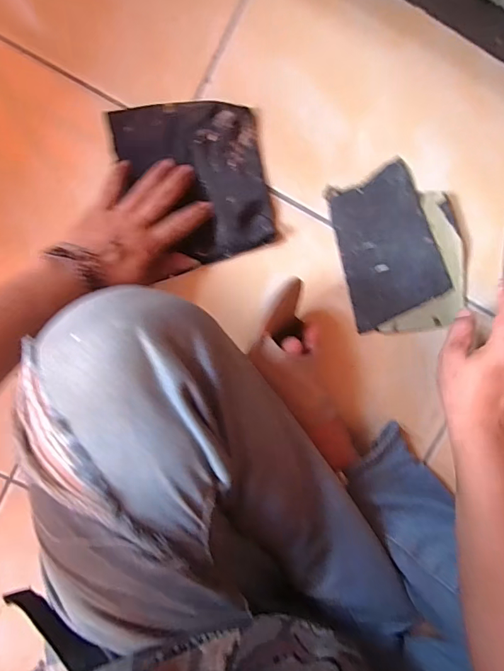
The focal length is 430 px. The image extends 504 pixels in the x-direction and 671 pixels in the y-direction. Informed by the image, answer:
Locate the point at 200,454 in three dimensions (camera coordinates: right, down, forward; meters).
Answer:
(-0.030, 0.070, 0.254)

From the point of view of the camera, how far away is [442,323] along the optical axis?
0.47m

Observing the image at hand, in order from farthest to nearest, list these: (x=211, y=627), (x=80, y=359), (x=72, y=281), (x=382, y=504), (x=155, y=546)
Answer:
(x=382, y=504), (x=72, y=281), (x=211, y=627), (x=155, y=546), (x=80, y=359)

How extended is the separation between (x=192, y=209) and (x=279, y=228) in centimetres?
9.0

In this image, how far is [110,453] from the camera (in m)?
0.24

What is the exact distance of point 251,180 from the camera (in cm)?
42.5

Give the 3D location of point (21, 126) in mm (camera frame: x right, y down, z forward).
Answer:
(-224, -202, 420)

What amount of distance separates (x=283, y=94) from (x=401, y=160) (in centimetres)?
13.6

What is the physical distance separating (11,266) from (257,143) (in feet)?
0.91

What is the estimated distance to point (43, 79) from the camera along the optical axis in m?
0.41

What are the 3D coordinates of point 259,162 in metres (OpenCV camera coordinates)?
(0.008, -0.174, 0.434)

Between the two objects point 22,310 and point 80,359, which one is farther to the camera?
point 22,310

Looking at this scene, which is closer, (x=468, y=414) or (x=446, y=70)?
(x=468, y=414)

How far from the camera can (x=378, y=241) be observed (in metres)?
0.45

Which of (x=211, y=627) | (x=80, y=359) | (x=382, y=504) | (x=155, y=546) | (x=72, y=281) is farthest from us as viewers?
(x=382, y=504)

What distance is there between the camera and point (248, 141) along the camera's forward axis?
429mm

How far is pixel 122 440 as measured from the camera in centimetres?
24.0

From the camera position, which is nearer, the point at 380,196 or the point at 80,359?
the point at 80,359

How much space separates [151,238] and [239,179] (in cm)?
10.5

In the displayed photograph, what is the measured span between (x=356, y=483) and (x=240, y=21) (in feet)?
1.51

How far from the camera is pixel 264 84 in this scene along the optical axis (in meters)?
0.43

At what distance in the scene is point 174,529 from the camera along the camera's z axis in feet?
0.86

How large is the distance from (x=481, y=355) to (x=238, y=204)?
26.3cm
